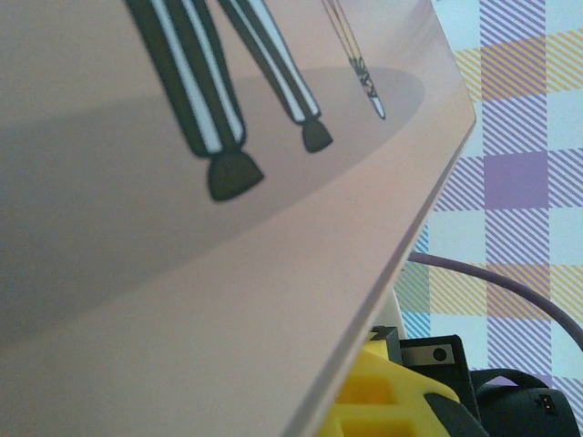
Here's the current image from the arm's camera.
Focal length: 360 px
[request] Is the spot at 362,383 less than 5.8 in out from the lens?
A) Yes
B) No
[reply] A)
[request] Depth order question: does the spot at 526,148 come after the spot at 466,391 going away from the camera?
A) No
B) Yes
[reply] B)
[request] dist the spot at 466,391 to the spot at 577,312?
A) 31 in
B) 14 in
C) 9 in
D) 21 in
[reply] D)
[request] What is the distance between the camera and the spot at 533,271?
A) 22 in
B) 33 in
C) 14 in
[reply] A)
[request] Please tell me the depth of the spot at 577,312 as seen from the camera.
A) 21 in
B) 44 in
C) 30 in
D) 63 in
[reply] A)
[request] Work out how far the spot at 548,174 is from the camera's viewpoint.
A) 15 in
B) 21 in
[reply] B)
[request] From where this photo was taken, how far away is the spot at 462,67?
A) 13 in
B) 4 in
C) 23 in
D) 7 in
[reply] C)
